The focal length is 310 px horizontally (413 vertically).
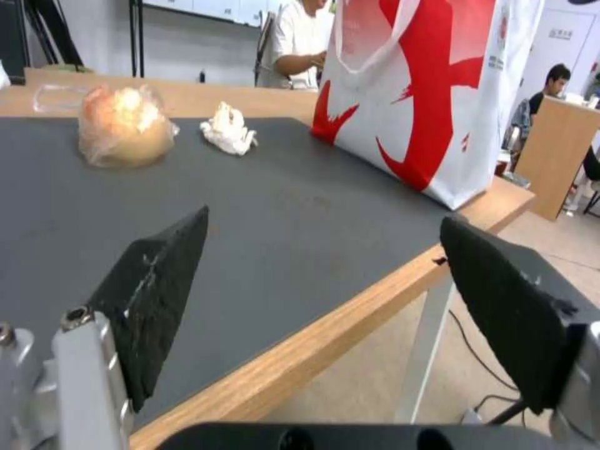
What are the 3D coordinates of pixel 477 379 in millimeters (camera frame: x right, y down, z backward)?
(805, 519, -1353)

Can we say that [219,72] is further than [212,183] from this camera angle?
Yes

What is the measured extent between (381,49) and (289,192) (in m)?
0.188

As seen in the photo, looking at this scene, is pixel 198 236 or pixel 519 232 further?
pixel 519 232

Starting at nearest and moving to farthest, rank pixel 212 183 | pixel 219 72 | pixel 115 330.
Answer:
pixel 115 330, pixel 212 183, pixel 219 72

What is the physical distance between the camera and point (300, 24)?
2.242 m

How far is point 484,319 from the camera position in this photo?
100 millimetres

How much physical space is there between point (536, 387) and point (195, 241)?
0.111 meters

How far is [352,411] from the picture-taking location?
1.118m

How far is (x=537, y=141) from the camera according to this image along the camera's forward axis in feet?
10.880

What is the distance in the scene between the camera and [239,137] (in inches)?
16.76

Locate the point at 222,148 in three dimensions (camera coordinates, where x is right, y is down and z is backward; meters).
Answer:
(-0.108, -0.082, -0.425)

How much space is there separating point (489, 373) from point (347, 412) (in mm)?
759

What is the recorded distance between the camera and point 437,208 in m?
0.435

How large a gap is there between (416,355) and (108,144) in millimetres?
763

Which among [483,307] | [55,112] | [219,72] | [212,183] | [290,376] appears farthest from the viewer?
[219,72]

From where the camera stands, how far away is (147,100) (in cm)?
33.8

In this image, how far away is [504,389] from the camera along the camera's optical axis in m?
1.343

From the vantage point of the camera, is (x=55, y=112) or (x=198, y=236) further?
(x=55, y=112)

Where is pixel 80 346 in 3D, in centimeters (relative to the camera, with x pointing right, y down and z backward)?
(-4.8, 2.0, -6.6)

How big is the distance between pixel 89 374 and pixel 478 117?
46.3 centimetres

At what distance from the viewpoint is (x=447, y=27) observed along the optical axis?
1.228 ft
